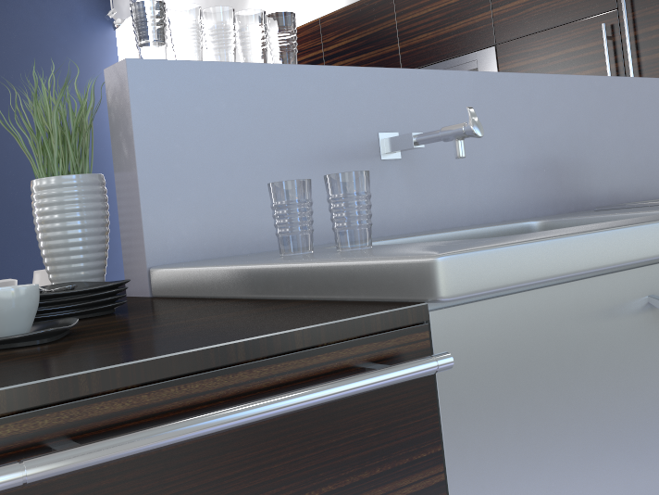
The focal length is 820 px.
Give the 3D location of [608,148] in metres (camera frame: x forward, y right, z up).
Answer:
(2.47, 0.82, 0.29)

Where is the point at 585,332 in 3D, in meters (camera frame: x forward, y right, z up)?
(1.15, 0.35, -0.11)

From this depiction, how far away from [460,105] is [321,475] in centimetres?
139

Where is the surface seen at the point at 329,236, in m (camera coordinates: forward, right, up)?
(1.78, 0.00, 0.02)

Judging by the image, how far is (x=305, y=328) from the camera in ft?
2.78

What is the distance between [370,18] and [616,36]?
75.4 inches

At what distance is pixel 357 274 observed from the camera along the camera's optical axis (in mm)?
1051

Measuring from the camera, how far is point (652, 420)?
124 cm

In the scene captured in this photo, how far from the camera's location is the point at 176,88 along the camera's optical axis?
156 cm

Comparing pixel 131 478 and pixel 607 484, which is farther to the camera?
pixel 607 484

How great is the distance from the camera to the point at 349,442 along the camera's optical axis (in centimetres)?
88

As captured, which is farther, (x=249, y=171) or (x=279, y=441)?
(x=249, y=171)

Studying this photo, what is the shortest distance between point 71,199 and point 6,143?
6.61 meters

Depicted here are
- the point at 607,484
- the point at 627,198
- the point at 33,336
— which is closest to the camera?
the point at 33,336

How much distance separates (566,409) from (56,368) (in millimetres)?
687

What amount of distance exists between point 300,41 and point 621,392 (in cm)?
553

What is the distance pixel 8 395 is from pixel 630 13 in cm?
427

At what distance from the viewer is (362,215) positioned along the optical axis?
1.24 metres

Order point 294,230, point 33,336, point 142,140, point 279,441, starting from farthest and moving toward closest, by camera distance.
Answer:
point 142,140 > point 294,230 > point 33,336 > point 279,441

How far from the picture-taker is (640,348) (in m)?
1.23

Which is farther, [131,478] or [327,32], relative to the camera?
[327,32]

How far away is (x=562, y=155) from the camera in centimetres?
233

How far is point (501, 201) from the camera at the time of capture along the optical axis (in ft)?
7.06
